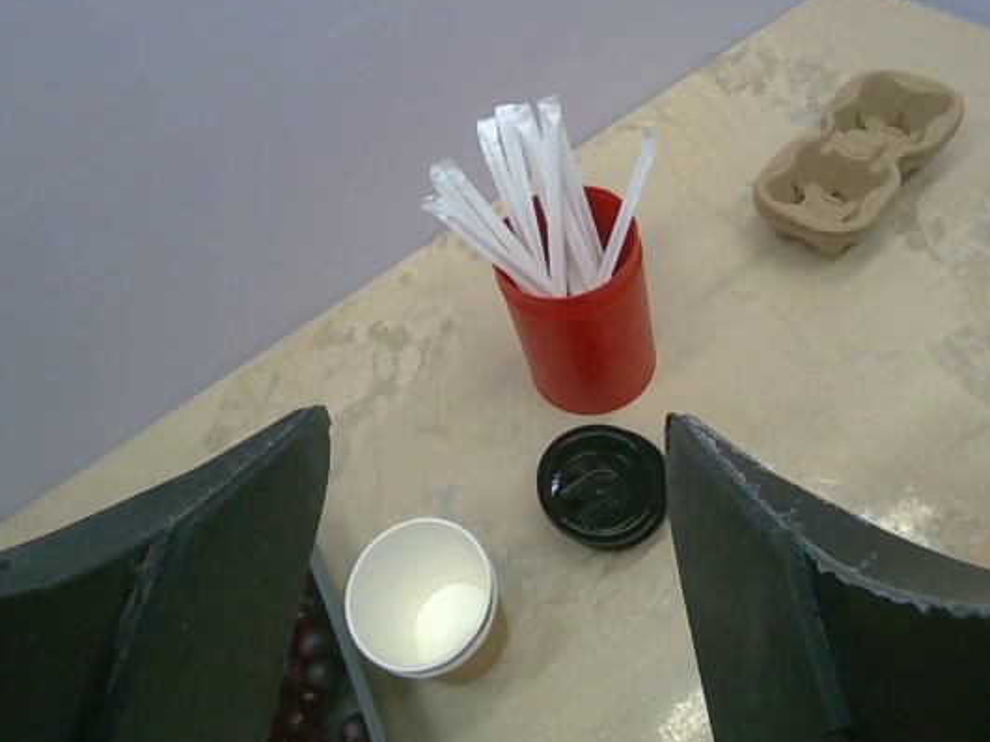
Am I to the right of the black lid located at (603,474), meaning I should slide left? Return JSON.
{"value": false}

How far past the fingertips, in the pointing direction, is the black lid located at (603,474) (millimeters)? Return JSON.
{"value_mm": 180}

